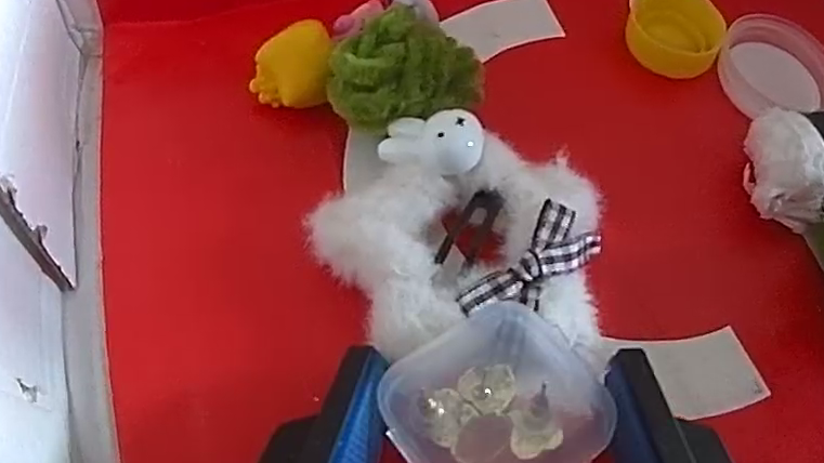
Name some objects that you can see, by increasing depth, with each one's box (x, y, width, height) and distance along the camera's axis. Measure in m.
- white fluffy toy: [308, 109, 298, 261]; 0.133 m
- yellow toy: [249, 19, 83, 89]; 0.154 m

